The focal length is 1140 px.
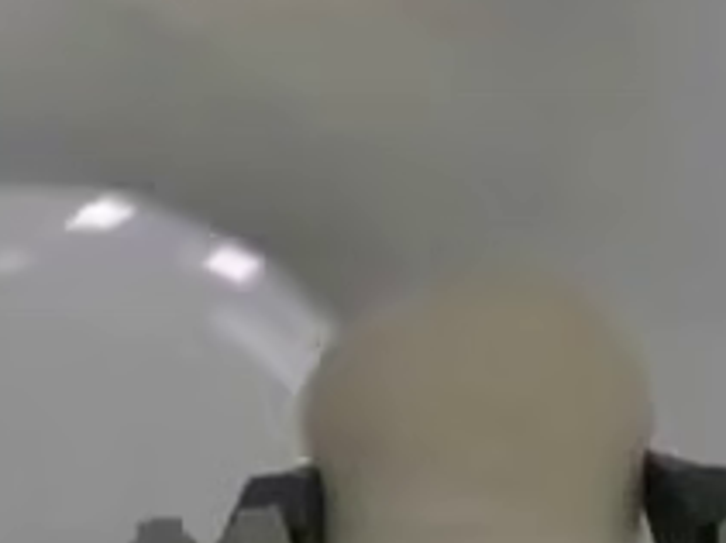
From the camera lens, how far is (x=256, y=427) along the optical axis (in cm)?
45.9

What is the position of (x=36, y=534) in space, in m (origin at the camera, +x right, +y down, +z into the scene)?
(-0.121, 0.098, 0.434)

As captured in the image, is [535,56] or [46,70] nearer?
[46,70]

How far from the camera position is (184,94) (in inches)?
18.16

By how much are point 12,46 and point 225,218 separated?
10.5cm

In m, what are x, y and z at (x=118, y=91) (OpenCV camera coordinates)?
(-0.096, -0.071, 0.452)

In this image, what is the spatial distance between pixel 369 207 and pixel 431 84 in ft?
0.21

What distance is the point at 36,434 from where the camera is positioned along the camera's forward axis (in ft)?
1.42

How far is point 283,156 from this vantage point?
475 millimetres

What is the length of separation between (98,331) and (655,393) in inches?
10.25

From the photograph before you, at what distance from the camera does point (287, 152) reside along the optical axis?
0.47 m

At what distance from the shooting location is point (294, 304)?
446mm

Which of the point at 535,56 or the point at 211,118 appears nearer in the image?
the point at 211,118

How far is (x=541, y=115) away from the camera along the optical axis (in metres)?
0.52

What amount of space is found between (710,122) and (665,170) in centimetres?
3.6

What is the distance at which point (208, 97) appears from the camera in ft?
1.52

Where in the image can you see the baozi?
[476,414]
